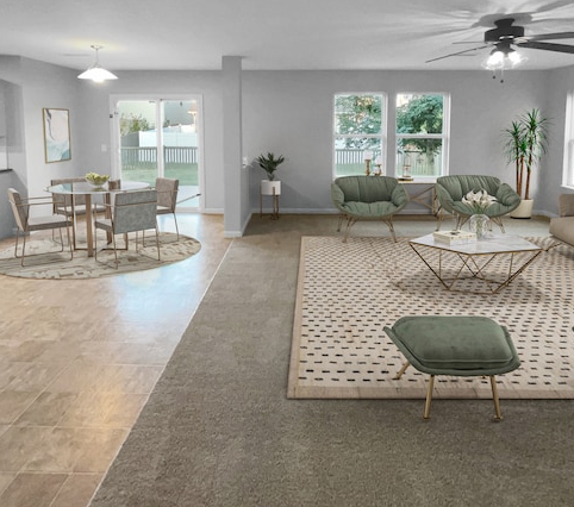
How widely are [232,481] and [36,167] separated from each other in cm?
761

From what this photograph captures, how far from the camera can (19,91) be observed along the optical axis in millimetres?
8878

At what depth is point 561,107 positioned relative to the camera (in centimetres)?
1028

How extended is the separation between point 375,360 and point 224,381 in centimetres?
97

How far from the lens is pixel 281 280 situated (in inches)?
255

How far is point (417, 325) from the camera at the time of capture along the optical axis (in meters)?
3.67

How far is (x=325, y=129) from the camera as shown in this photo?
11.0 meters

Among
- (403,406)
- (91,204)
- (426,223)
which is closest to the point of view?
(403,406)

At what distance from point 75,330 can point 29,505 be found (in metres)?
2.39

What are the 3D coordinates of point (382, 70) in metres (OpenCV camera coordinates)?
(1.52, -2.90, 10.81)

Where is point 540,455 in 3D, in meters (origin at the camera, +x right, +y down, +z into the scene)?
(1.13, 0.90, 3.06)

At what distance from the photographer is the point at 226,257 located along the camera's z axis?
7.58 meters

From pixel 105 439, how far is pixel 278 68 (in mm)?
8207

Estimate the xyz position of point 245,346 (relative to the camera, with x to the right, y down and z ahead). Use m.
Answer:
(-0.27, 0.62, 4.53)

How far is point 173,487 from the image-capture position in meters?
2.79

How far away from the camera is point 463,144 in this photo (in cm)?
1096

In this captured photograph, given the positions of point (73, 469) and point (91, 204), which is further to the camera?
point (91, 204)

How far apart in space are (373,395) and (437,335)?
0.50 m

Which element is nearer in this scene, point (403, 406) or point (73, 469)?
point (73, 469)

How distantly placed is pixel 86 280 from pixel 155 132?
4989mm

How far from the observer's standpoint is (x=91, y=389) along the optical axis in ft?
12.6

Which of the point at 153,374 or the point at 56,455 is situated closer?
the point at 56,455

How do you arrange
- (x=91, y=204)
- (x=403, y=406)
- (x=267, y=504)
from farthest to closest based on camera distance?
(x=91, y=204), (x=403, y=406), (x=267, y=504)
